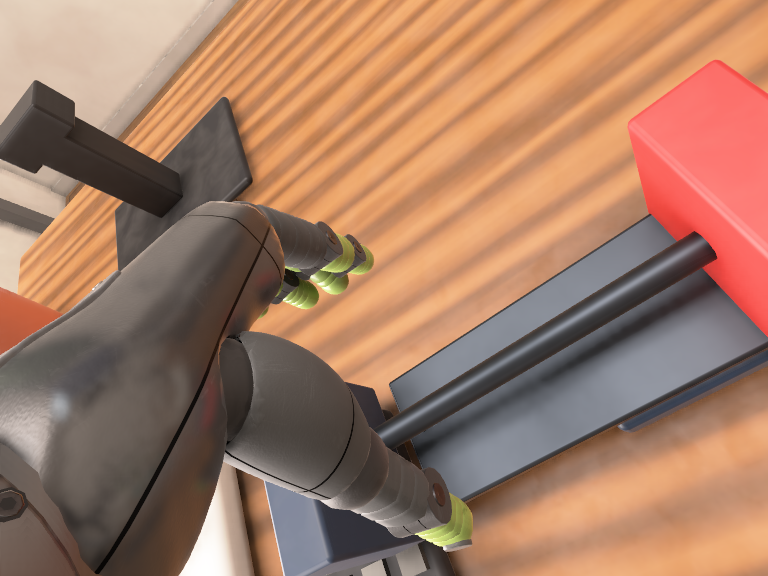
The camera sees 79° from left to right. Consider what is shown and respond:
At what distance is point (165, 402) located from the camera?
76mm

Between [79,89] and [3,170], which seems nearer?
[79,89]

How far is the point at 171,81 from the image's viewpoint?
2.79 meters

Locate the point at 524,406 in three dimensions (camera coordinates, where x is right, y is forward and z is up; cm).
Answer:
(10.0, 33.4, -8.5)

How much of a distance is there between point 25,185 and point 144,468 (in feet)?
12.21

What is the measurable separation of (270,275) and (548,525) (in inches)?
12.63

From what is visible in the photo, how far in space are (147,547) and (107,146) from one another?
745 millimetres

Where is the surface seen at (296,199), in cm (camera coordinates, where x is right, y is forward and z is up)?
(-11.6, 61.9, 11.7)

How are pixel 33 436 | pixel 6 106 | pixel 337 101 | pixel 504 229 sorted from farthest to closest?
1. pixel 6 106
2. pixel 337 101
3. pixel 504 229
4. pixel 33 436

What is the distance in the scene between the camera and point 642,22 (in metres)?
0.42

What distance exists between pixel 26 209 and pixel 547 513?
10.901ft

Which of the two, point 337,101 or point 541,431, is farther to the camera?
point 337,101

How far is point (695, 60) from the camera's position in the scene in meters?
0.39

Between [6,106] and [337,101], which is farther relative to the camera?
[6,106]

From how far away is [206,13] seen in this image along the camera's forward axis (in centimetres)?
261.2

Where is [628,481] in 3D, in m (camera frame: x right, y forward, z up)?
(0.169, 0.325, -0.134)

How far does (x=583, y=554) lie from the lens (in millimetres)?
326

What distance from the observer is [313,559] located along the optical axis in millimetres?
271

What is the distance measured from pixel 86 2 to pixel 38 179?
4.005 ft

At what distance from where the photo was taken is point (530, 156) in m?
0.44

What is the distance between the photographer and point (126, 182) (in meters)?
0.70

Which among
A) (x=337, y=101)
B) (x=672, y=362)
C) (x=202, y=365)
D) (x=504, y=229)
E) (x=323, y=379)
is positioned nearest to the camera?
(x=202, y=365)

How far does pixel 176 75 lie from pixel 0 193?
1262 millimetres
